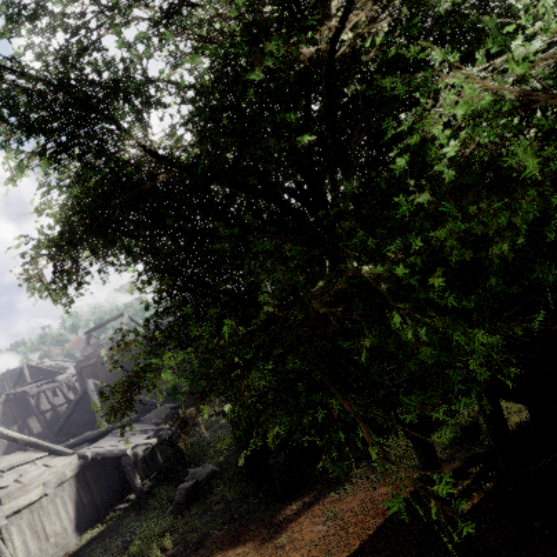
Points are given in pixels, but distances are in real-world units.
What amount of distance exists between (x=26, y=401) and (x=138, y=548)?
125ft

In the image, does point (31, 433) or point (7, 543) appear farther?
point (31, 433)

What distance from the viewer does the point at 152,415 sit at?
27425 millimetres

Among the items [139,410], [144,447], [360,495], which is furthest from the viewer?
[139,410]

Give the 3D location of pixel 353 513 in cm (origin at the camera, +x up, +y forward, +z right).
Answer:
(-654, 1137, 209)

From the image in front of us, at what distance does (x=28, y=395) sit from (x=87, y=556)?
108ft

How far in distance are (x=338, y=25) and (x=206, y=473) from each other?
738 inches

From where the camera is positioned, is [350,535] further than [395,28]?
Yes

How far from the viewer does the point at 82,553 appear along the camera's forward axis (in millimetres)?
16150

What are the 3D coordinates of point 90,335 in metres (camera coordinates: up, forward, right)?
(-6.42, 47.86, -19.76)

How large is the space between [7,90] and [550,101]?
5.13m

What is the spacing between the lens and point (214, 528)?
1395cm

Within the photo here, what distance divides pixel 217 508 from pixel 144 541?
2821 mm

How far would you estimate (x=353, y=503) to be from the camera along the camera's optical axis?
1186 centimetres

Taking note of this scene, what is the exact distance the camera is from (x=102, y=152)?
527 cm

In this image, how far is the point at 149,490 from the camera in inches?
799

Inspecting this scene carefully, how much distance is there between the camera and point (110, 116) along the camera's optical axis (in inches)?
210

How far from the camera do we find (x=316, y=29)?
4424 millimetres

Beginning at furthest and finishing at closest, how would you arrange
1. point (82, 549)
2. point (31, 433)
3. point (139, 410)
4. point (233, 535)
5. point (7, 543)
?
point (31, 433) → point (139, 410) → point (82, 549) → point (7, 543) → point (233, 535)

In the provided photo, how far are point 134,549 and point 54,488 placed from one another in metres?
6.31

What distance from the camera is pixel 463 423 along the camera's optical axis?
13017mm

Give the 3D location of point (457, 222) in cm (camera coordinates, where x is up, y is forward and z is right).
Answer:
(30, 245, 100)
